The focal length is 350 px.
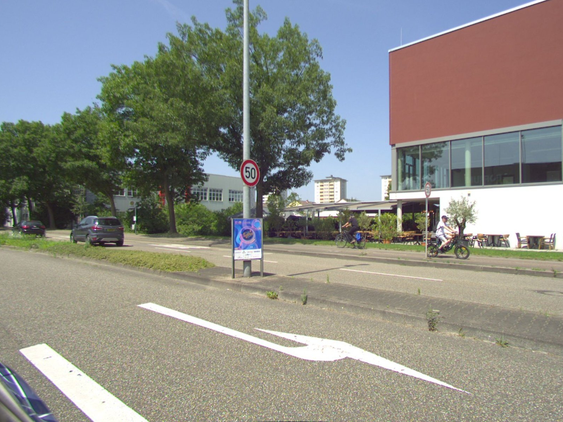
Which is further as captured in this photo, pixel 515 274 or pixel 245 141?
pixel 245 141

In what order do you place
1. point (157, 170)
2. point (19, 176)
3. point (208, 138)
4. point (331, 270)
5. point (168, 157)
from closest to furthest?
point (331, 270), point (208, 138), point (168, 157), point (157, 170), point (19, 176)

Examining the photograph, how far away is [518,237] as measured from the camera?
67.0 feet

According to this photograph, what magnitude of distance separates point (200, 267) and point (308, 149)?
14.0 metres

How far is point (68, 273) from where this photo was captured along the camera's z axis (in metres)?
9.70

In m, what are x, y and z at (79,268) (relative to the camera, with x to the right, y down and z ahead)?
(-5.95, 1.66, 10.62)

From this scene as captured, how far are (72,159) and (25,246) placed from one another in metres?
26.9

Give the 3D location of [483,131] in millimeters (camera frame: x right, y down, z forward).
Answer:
(12893, -4912, 21882)

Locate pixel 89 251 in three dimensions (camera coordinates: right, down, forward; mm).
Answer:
(-6669, 1388, 12482)

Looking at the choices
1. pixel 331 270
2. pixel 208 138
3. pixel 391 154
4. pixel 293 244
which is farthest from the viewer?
pixel 391 154

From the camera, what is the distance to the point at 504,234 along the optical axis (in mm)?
20983

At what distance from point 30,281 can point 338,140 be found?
58.9 feet

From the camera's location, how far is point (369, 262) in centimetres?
1449

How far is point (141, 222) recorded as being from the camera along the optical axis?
4379 centimetres

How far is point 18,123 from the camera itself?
2134 inches

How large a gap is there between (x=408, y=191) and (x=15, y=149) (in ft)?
177

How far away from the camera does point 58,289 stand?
7503mm

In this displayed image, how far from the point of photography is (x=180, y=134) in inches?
783

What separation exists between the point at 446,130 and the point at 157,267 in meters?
21.5

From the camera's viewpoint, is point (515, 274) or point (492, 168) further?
point (492, 168)

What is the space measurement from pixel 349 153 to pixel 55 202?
176 feet

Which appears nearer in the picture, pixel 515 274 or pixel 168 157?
pixel 515 274

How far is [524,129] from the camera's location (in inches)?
803
